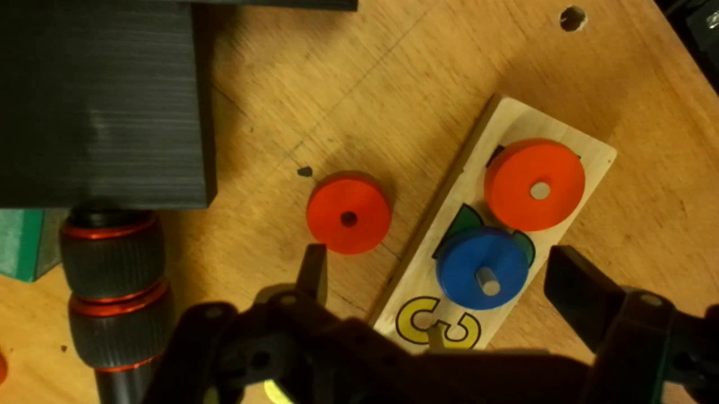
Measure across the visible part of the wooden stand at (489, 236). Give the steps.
Actual size ≈ 5.5 cm
Edges: (433, 203), (540, 267)
Size in the image = √((540 - 433)² + (267 - 203)²) = 125 px
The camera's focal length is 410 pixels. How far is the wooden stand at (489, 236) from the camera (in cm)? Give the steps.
Depth = focal length · actual size / size in the image = 410 · 5.5 / 125 = 18.0 cm
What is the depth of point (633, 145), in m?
0.172
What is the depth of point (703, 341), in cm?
11.1
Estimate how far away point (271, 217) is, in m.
0.186
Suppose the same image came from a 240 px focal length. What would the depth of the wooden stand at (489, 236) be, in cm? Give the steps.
Depth = focal length · actual size / size in the image = 240 · 5.5 / 125 = 10.6 cm
